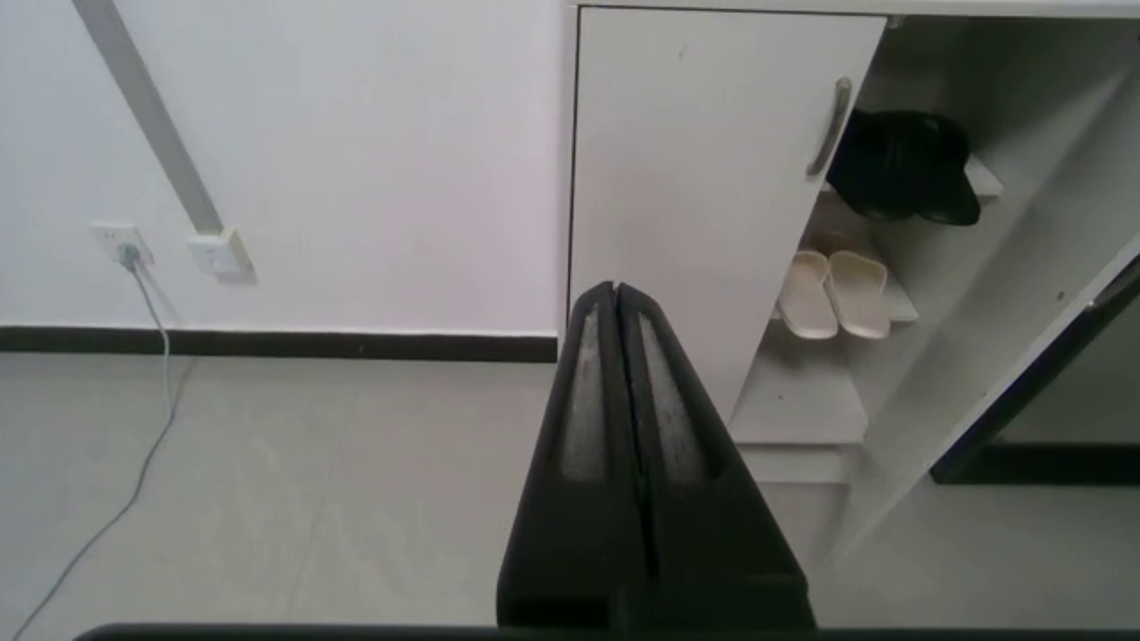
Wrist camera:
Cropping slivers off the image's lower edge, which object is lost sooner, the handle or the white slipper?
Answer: the white slipper
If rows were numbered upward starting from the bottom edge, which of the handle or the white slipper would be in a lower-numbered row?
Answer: the white slipper
